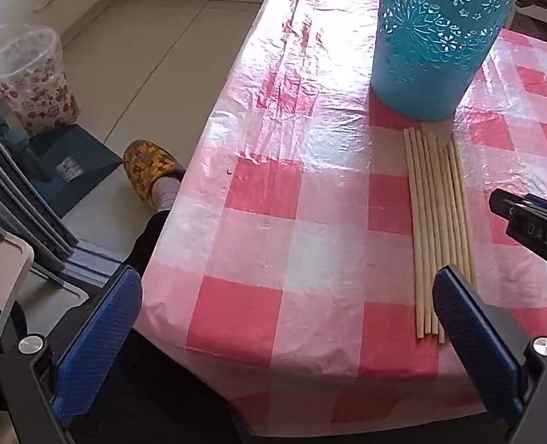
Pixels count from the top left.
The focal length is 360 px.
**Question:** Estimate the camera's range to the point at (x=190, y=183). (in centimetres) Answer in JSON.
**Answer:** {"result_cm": 28.0}

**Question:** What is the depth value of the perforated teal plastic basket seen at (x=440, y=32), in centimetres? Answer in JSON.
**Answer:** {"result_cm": 23.6}

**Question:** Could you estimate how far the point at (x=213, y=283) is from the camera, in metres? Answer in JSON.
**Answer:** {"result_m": 0.243}

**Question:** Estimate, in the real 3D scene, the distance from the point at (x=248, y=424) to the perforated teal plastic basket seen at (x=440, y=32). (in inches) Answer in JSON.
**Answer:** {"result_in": 14.5}

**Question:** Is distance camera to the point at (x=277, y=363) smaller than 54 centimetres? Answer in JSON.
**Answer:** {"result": true}

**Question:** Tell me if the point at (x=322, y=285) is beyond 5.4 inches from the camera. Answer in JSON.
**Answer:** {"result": true}

